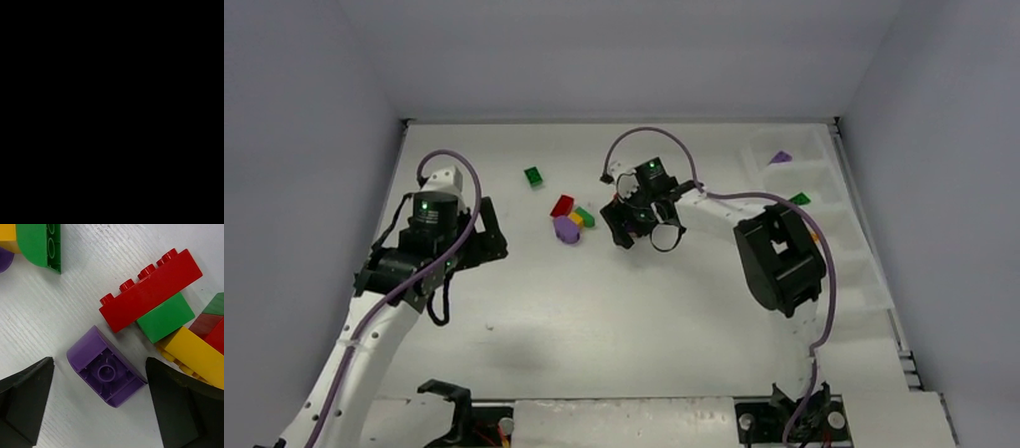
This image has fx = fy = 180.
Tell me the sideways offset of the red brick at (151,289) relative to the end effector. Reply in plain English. It's 0.03m right.
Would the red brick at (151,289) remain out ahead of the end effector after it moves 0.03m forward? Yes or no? No
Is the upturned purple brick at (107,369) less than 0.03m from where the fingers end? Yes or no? Yes
